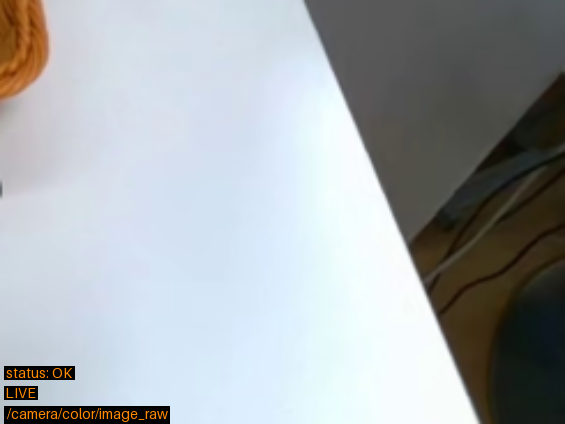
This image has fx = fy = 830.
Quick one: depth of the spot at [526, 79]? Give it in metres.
0.914
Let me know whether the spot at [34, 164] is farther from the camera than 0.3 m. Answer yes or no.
Yes
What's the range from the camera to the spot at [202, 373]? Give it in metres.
0.442
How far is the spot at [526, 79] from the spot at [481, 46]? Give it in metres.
0.061
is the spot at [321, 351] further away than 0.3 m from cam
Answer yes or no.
Yes
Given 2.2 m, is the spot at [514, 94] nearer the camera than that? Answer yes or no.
Yes
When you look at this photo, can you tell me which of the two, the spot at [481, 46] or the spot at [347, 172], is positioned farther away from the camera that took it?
spot at [481, 46]
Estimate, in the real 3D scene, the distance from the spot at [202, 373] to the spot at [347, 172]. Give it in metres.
0.163
